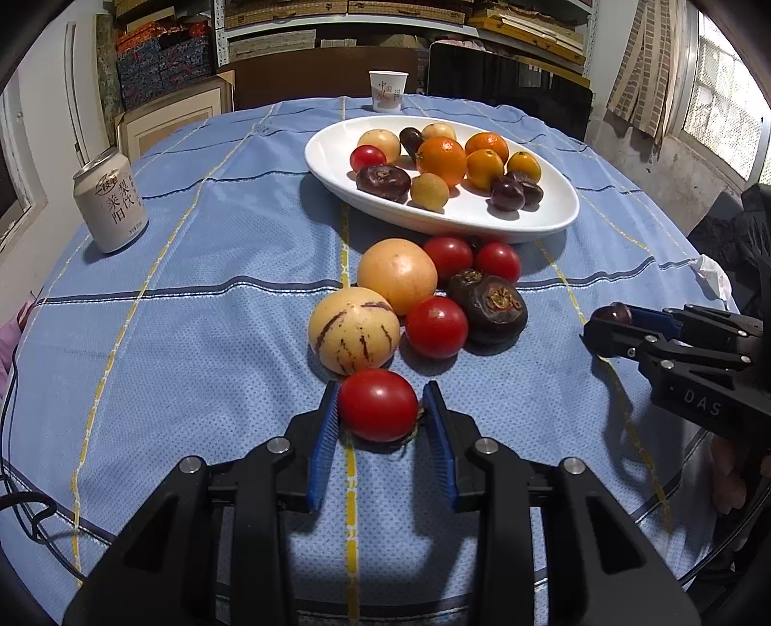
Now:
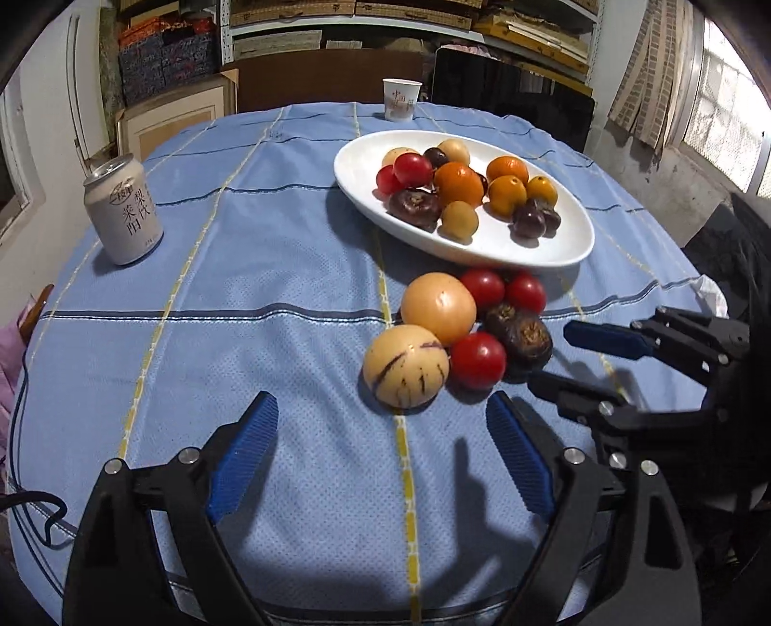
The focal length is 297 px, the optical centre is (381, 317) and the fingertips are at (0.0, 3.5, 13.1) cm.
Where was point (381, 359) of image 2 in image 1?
[320, 320]
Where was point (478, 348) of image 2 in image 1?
[430, 310]
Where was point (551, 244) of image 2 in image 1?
[532, 216]
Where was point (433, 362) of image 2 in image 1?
[376, 323]
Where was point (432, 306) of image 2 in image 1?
[384, 269]
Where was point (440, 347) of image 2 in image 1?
[386, 309]
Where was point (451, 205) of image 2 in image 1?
[419, 177]
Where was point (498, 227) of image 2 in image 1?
[476, 201]
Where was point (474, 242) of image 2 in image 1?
[445, 213]
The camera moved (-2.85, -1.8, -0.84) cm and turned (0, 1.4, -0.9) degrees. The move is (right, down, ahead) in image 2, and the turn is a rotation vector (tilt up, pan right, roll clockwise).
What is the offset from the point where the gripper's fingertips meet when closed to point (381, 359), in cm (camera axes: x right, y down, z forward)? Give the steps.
Match in image 1: (320, 320)
Lens distortion: small
Without the rotation = (320, 320) rotated by (0, -1.4, 0.9) degrees = (312, 319)
Shift in x = 312 - 381 = -69 px
Pixels from centre = 312 - 381 = -69 px
Depth = (focal length * move right - pixels from centre * move ahead) / shift = (297 * (-2.85) - (-69) * (-0.84)) / (-69) = (-846.45 - 57.96) / (-69) = -904.41 / (-69) = 13.1 cm
Right of the camera = (x - centre x) * depth / focal length = (381 - 381) * 13.1 / 297 = 0.0 cm
Down from the camera = (y - centre y) * depth / focal length = (359 - 317) * 13.1 / 297 = 1.9 cm
Offset = (right, down, depth) - fingertips = (0.0, 1.9, 13.1) - (0.0, 3.5, 13.1) = (0.0, -1.6, 0.0) cm
Would closing now pinch that exact spot? maybe
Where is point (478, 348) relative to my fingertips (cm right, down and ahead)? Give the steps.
Match in image 1: (430, 310)
Lens distortion: small
Without the rotation = (430, 310) rotated by (0, -1.4, 0.9) degrees = (423, 311)
Shift in x = 423 - 478 = -55 px
Pixels from centre = 423 - 381 = 42 px
Depth = (focal length * move right - pixels from centre * move ahead) / shift = (297 * (-2.85) - 42 * (-0.84)) / (-55) = (-846.45 - (-35.28)) / (-55) = -811.17 / (-55) = 14.7 cm
Right of the camera ~ 5.0 cm
Down from the camera ~ 1.6 cm
Offset = (right, down, depth) - fingertips = (5.0, 1.6, 14.7) - (0.0, 3.5, 13.1) = (5.0, -1.9, 1.6) cm
Would closing now pinch that exact spot? no
